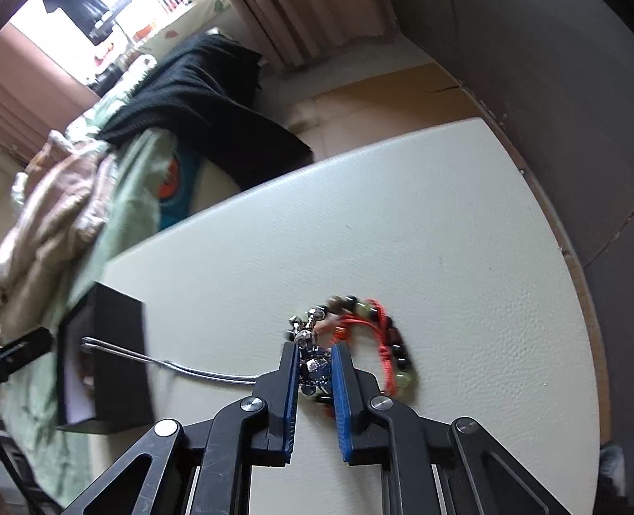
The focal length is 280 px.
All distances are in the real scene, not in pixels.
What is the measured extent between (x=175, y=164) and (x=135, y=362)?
18.59 inches

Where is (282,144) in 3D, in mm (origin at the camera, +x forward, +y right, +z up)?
(785, -102, 340)

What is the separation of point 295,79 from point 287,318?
1374 millimetres

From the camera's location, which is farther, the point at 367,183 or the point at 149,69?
the point at 149,69

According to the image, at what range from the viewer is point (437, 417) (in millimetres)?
106

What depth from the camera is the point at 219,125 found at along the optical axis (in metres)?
0.606

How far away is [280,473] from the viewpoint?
12.1cm

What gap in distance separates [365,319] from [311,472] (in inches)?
3.52

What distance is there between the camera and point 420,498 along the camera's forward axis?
0.040 meters

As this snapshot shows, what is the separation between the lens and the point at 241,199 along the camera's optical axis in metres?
0.226

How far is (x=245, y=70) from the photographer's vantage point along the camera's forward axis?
845 millimetres

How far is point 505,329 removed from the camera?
0.109 meters

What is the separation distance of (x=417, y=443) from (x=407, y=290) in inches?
3.52

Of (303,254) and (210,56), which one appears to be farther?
(210,56)

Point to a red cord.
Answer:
(377, 325)

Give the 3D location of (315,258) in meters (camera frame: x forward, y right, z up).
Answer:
(0.171, -0.001, 0.000)

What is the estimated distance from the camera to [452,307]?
0.126 meters

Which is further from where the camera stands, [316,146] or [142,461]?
[316,146]
